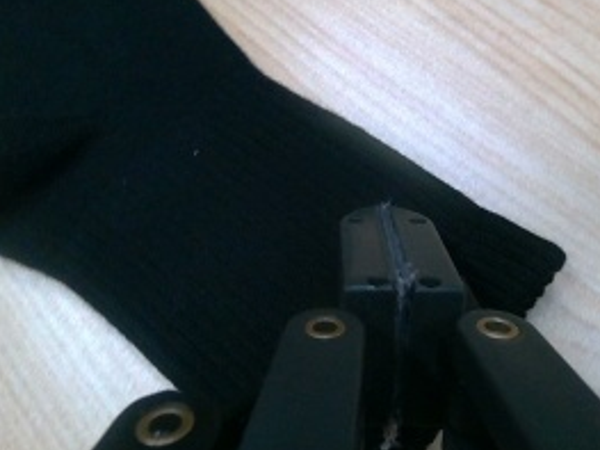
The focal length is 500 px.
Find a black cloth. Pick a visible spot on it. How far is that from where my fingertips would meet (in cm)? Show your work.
Where the fingertips would meet: at (371, 257), depth ≈ 11.2 cm
Black cloth: at (126, 163), depth ≈ 11.8 cm
Ahead = object depth - fingertip depth = 11.8 - 11.2 = 0.6 cm
Right of the fingertips ≈ -5.8 cm
Down from the fingertips ≈ -2.2 cm
Total distance = sqrt(ahead^2 + right^2 + down^2) = sqrt(0.6^2 + (-5.8)^2 + (-2.2)^2) = 6.2 cm
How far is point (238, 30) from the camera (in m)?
0.147
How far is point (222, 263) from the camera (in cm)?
10.0
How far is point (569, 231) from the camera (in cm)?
11.5
